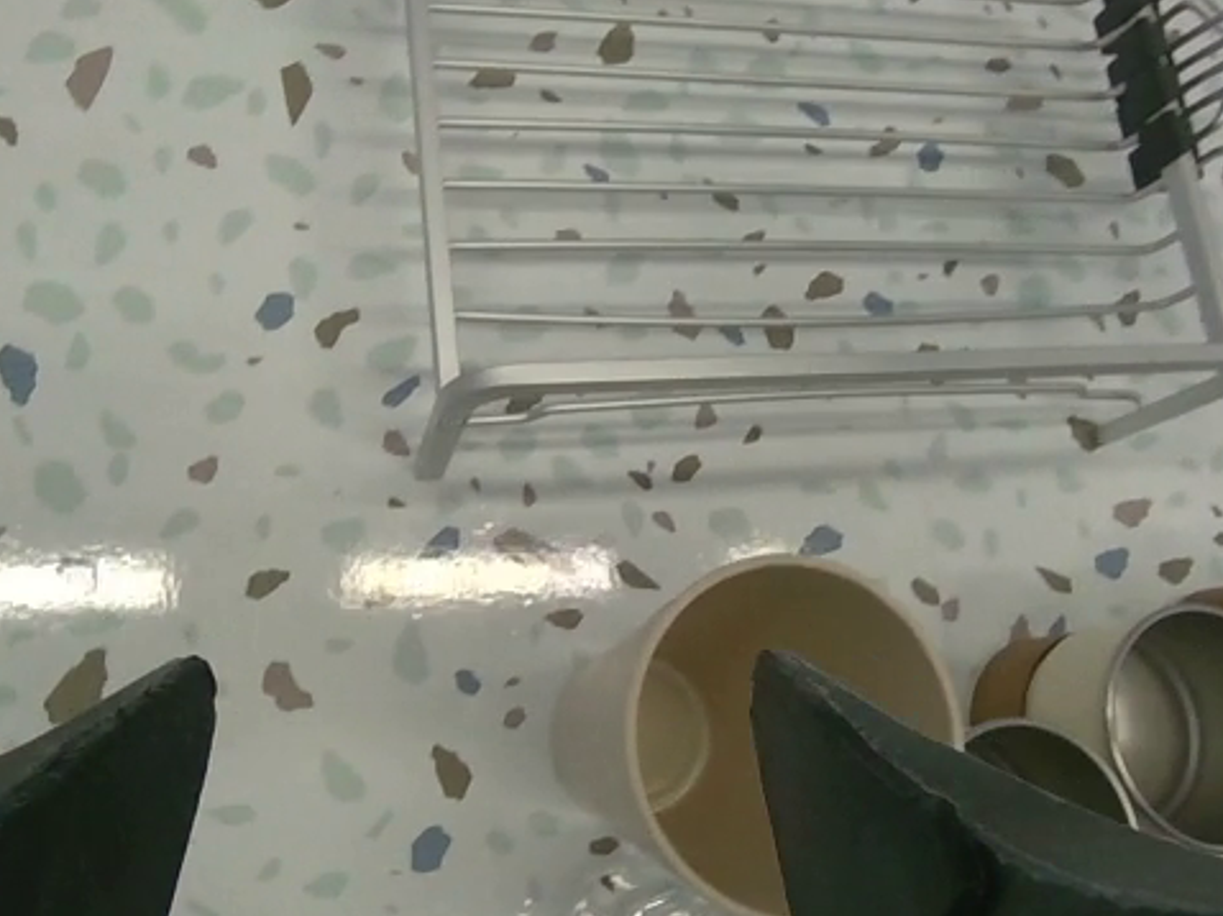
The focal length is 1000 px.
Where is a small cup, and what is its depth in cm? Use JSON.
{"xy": [1027, 750], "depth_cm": 31.3}
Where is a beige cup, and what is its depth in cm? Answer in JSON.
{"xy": [697, 789], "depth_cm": 35.1}
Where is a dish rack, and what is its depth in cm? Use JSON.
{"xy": [827, 139], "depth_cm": 43.2}
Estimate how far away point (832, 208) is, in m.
0.425
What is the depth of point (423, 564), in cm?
35.2
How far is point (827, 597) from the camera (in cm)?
25.7
